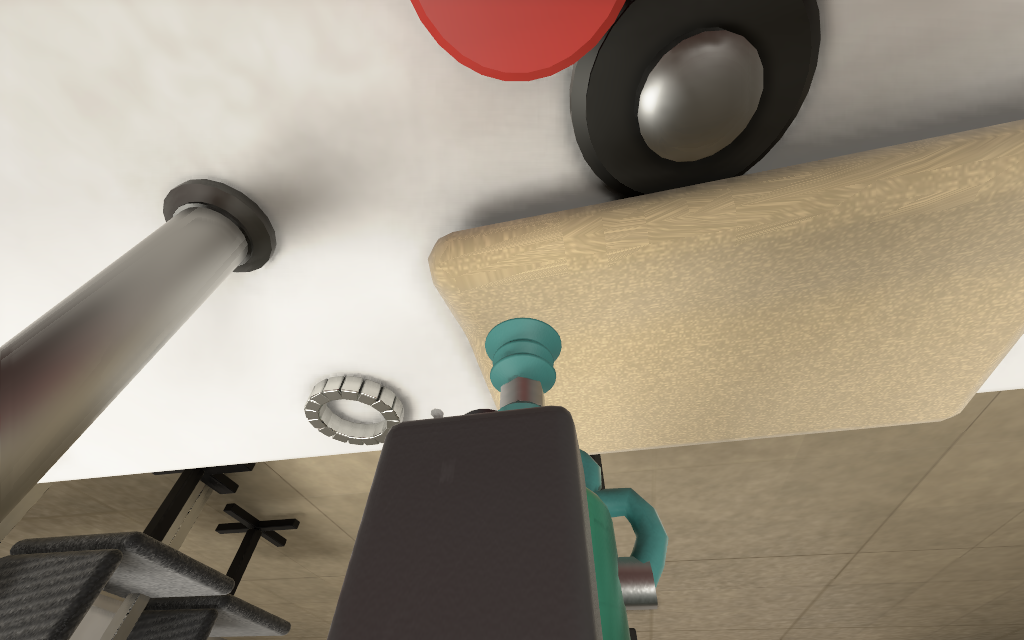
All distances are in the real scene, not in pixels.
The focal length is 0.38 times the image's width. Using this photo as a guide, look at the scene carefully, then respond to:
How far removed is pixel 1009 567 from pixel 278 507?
4.431m

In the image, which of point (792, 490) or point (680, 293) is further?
point (792, 490)

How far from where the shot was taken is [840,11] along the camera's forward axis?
0.165m

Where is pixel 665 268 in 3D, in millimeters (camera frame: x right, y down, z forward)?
(71, -24, 192)

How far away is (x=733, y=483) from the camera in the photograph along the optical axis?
6.489 ft

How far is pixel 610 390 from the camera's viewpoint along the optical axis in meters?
0.270

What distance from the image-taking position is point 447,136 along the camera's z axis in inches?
7.90

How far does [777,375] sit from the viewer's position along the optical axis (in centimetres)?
25.6

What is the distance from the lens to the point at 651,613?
3.460 m

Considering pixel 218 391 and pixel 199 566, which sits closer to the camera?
pixel 218 391

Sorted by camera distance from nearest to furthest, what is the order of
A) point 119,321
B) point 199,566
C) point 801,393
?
point 119,321 → point 801,393 → point 199,566

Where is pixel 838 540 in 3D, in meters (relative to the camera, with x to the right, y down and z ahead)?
(1.877, 1.268, 2.380)

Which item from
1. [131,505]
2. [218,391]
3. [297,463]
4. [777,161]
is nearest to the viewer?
[777,161]

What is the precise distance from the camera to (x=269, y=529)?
227.4cm

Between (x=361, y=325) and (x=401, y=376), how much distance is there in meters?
0.056

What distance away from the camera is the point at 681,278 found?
0.198 metres

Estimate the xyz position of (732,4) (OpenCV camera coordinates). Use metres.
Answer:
(0.081, -0.116, 0.152)

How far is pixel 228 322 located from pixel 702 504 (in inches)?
93.83

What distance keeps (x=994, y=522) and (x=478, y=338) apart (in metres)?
3.371

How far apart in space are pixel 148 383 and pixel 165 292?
0.222 metres

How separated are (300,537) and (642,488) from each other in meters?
2.095

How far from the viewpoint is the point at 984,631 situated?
354.3 centimetres

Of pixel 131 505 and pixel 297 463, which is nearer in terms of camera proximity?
pixel 297 463
